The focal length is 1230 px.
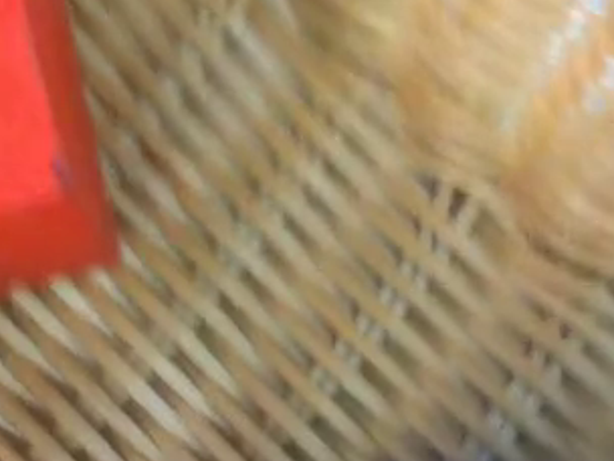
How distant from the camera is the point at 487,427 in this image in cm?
18.8

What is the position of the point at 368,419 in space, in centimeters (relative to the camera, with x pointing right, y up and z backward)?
(0.9, -2.9, -18.9)

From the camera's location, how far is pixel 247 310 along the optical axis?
192mm

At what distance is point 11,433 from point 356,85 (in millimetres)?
77

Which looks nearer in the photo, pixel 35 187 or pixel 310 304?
pixel 35 187

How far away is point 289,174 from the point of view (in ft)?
0.641

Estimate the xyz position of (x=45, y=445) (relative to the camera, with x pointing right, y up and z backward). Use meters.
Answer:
(-0.041, -0.033, -0.188)

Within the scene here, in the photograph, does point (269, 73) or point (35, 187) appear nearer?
point (35, 187)

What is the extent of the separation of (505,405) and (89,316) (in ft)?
0.213

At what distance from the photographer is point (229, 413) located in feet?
0.620

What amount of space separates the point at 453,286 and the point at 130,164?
0.054 m

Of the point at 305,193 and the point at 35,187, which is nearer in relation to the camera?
the point at 35,187

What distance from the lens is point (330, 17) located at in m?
0.194

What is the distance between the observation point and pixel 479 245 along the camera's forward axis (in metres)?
0.193

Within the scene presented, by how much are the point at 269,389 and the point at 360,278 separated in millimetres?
22

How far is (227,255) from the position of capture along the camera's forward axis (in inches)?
7.62

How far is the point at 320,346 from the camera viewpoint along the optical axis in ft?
0.625

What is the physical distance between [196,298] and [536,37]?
6.3cm

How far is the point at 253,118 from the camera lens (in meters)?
0.197

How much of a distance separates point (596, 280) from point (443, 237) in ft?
0.076

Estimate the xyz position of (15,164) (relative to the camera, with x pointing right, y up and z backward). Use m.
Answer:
(-0.034, 0.008, -0.144)
